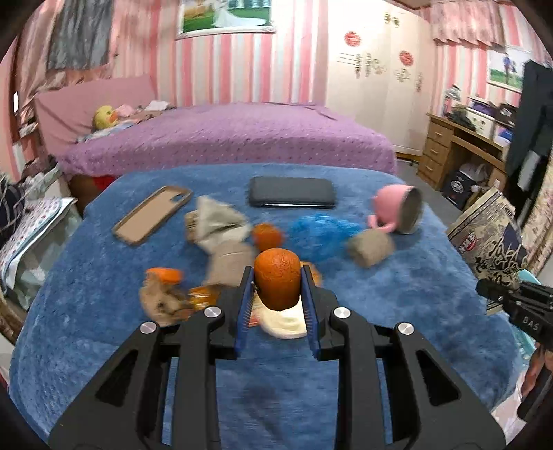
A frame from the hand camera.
* **the surface at (202, 211) depth estimate:** 0.24 m
* **the surface at (307, 111) range from camera:** 1.60 m
* **the surface at (202, 211)–the surface at (411, 280) distance:** 0.28 m
* **est. distance the surface at (377, 336) to the surface at (404, 126):** 2.93 m
